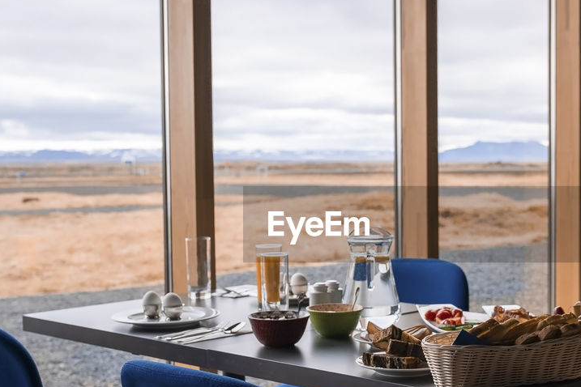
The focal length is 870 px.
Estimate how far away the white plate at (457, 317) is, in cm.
180.6
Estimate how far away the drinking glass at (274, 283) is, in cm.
192.7
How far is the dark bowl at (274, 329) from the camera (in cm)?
165.3
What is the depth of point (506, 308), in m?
1.80
